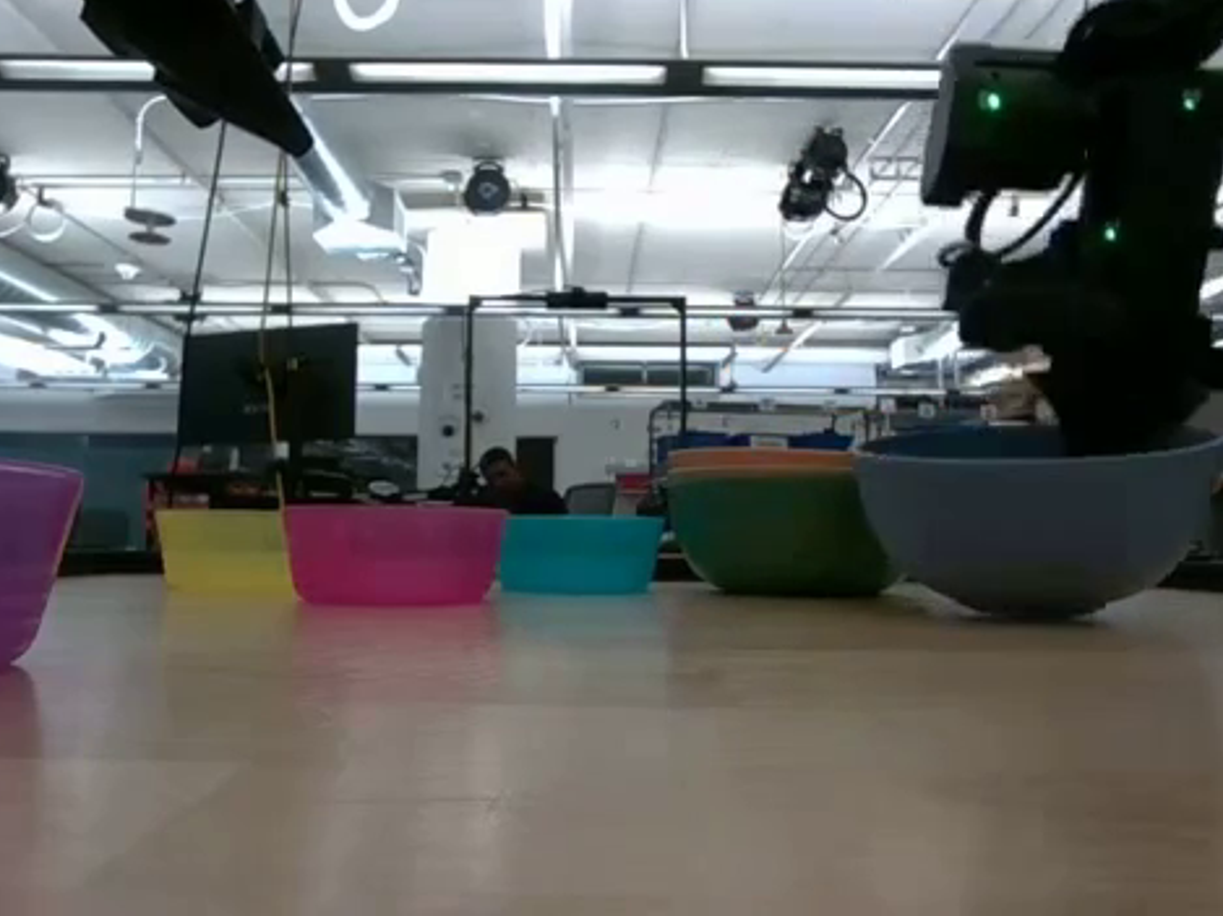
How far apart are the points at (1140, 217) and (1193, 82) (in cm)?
6.2
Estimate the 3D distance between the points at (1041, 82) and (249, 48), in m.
0.353
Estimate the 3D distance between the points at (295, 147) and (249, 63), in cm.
3.9
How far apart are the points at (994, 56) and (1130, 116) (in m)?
0.068
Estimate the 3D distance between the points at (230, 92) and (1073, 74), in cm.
37.8
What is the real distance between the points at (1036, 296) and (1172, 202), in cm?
9.1
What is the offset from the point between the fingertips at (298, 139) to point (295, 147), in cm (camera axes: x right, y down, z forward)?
-0.4, 0.1, 0.8
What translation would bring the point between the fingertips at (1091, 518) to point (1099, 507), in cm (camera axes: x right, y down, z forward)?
-0.2, -0.6, -0.9
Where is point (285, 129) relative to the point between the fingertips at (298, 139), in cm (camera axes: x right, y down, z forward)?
-0.1, 0.0, -1.2
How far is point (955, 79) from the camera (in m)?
0.400
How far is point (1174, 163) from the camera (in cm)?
38.2
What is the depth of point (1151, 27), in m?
0.377
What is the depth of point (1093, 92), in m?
0.398
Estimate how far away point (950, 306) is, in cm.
44.5
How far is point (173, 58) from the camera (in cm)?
34.6
